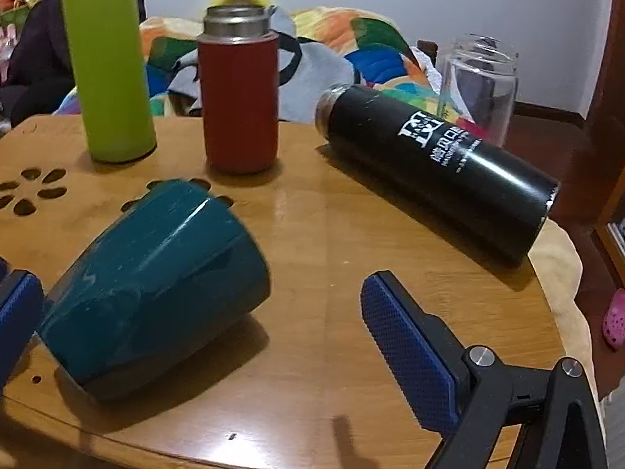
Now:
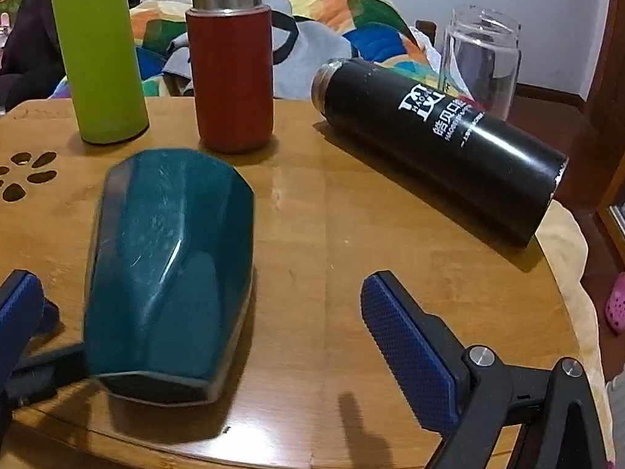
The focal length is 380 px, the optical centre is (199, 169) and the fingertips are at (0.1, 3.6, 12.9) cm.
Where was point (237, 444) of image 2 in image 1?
[239, 450]
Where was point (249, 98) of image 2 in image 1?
[256, 124]
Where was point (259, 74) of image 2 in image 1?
[266, 100]
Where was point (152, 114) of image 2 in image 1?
[160, 134]
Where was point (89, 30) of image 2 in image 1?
[101, 53]
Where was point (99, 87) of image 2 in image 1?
[109, 107]
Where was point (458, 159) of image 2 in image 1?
[454, 184]
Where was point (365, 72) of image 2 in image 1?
[367, 98]
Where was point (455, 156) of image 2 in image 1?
[451, 181]
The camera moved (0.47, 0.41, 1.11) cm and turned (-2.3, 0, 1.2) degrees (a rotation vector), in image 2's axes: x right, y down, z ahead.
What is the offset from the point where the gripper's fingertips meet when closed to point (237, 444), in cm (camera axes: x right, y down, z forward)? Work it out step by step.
Same point in image 1: (239, 450)
Lens distortion: too large to triangulate
Depth ≈ 11.8 cm
Right of the camera ≈ 1.5 cm
Down from the camera ≈ 10.6 cm
Offset = (right, down, depth) - fingertips = (1.5, 10.6, 11.8) - (0.1, 3.6, 12.9) = (1.4, 7.0, -1.1) cm
Would the fingertips close on that exact spot? no
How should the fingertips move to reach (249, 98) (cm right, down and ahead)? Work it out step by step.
Same point in image 1: (256, 124)
Lens distortion: small
With the camera's turn undone = (256, 124) rotated by (2.3, 0, -1.2) degrees = (255, 107)
Shift in y = 107 - 98 = 9 px, too small to triangulate
Depth ≈ 26.6 cm
Right of the camera ≈ 3.6 cm
Down from the camera ≈ -5.1 cm
Offset = (right, down, depth) - fingertips = (3.6, -5.1, 26.6) - (0.1, 3.6, 12.9) = (3.5, -8.7, 13.7) cm
Would the fingertips close on that exact spot? no
